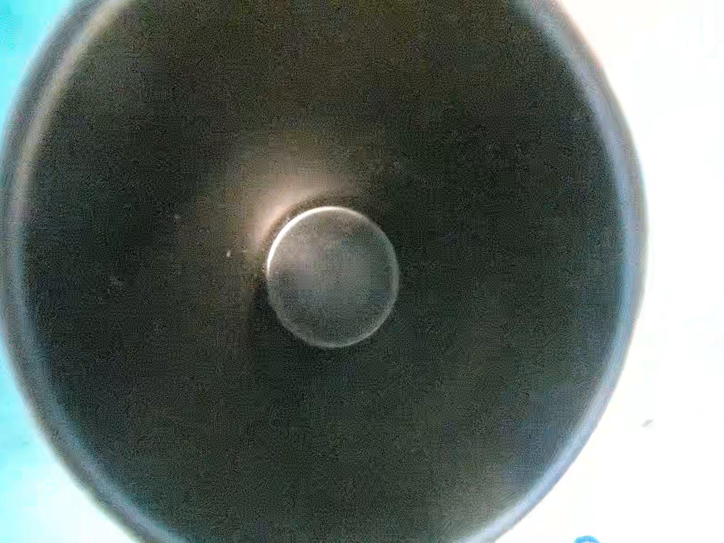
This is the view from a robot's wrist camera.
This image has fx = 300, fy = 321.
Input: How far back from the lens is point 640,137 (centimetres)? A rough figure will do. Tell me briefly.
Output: 17 centimetres or so.
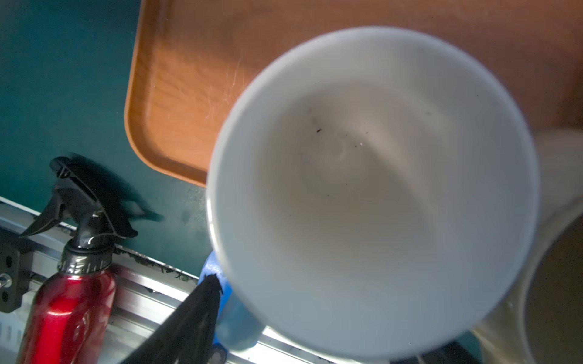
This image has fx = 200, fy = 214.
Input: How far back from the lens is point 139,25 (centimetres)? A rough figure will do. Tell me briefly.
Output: 15 centimetres or so.
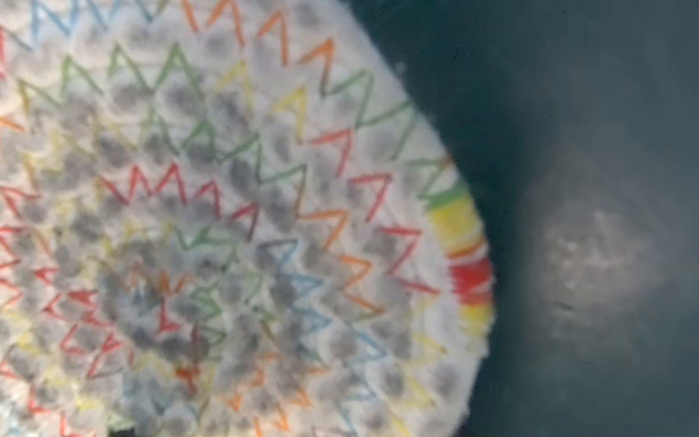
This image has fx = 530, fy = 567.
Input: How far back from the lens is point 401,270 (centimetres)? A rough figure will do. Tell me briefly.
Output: 8 centimetres or so.
